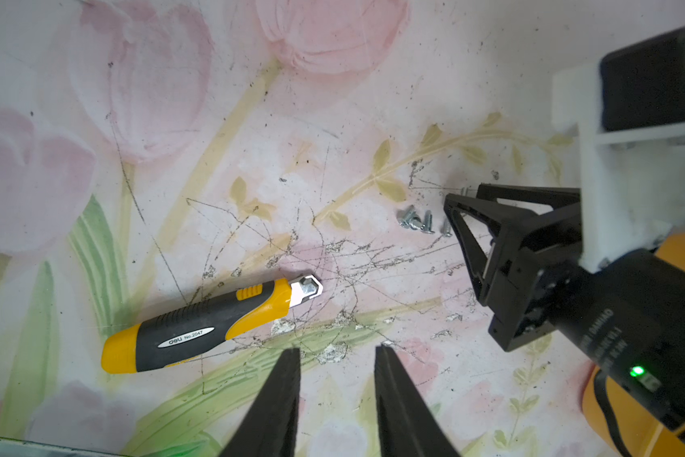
The horizontal offset in the image from the tool tip to the screw located at (x=427, y=218) is 8 cm to the right.
In the photo, the yellow-black utility knife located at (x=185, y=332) is found to the left of the gripper.
In the pointing direction, the distance still to close between the jaws and the screw located at (x=427, y=218) is 15 cm.
In the gripper's forward direction, the gap from the tips to the yellow-black utility knife measures 7 cm.
